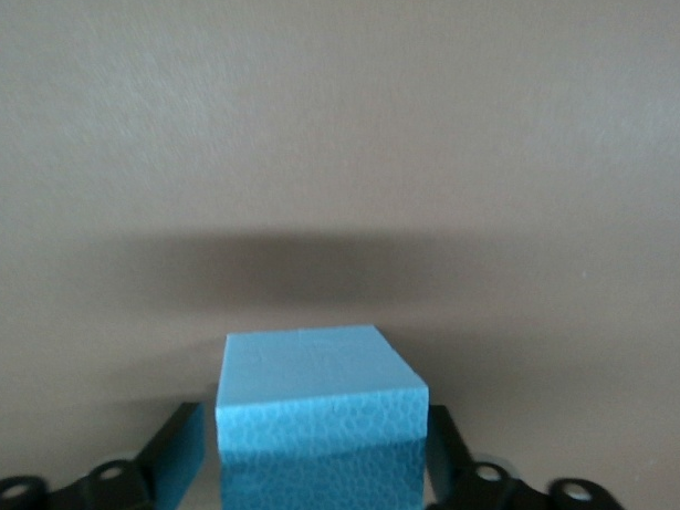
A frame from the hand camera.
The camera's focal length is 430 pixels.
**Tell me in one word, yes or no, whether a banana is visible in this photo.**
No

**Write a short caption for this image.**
Blue foam-like block between black gripper fingers

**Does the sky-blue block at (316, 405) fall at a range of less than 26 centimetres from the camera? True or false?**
True

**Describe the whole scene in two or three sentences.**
A light blue block with a pebbled texture on its front face sits between two black gripper fingers at the bottom of the view. Behind it is a plain greyish-beige surface with soft, blurry shadows across it. Nothing else is in view.

